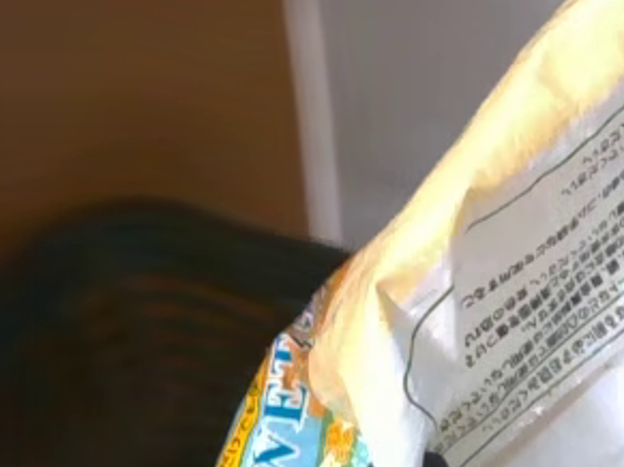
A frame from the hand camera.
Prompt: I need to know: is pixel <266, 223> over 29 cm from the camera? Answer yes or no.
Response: yes

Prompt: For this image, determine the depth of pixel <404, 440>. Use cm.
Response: 8.2 cm

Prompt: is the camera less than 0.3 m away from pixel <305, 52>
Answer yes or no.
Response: no

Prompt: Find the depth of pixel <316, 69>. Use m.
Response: 0.660 m

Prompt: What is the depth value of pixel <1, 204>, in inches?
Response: 16.8 in

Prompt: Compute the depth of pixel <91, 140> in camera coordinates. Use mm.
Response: 471 mm

